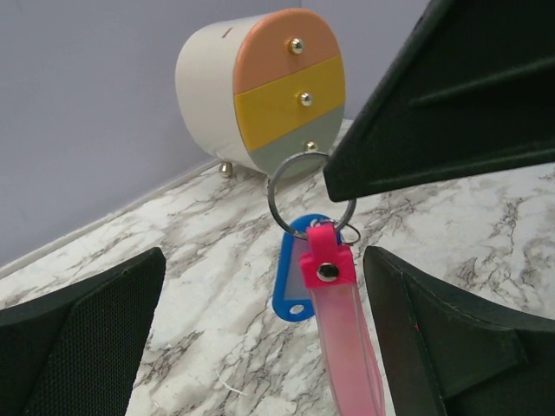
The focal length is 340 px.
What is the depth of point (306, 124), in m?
0.53
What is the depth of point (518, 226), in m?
0.41
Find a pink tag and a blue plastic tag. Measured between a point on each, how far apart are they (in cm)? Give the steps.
Pink tag: pixel (349, 357), depth ≈ 12.9 cm
Blue plastic tag: pixel (291, 303), depth ≈ 13.4 cm
Gap across the image ≈ 3.0 cm
Depth gap = 13.4 - 12.9 = 0.5 cm
Total distance = √(gap across the image² + depth gap²) = √(3.0² + 0.5²) = 3.0 cm
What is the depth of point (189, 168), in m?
0.70
